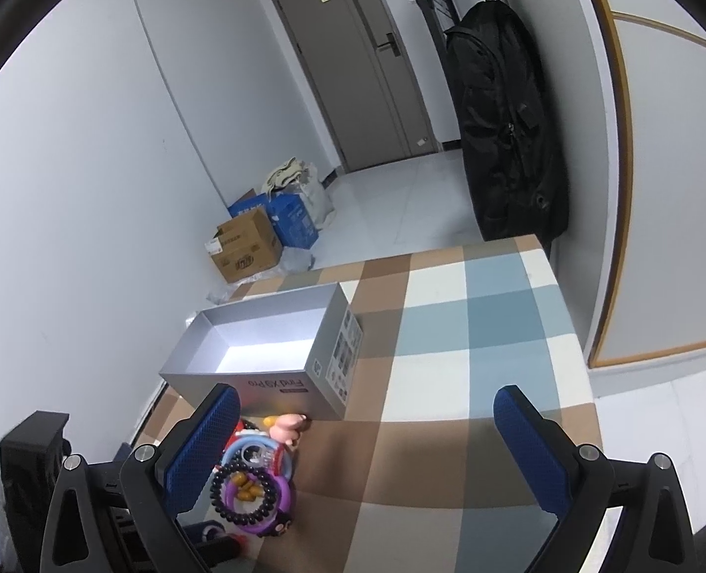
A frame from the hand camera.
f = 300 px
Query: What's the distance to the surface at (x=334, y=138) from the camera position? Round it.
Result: I'd estimate 241 cm.
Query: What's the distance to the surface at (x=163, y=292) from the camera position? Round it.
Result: I'd estimate 102 cm.
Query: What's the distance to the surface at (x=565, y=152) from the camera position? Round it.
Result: I'd estimate 35 cm.
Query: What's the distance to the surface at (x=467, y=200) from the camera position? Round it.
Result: I'd estimate 138 cm.
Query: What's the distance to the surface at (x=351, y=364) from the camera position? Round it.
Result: I'd estimate 25 cm.
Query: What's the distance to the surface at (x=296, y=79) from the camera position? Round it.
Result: I'd estimate 209 cm.
